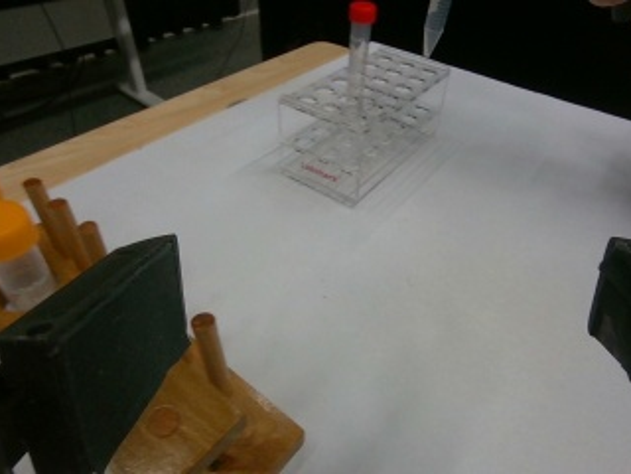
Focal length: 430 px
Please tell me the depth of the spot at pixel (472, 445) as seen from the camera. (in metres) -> 0.215 m
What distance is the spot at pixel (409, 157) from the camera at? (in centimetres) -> 41.4 cm
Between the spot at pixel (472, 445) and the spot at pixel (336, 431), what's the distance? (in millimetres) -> 71 mm
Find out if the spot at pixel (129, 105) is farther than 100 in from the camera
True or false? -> false
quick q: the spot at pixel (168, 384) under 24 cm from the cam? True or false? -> true
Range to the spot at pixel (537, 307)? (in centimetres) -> 28.0 cm
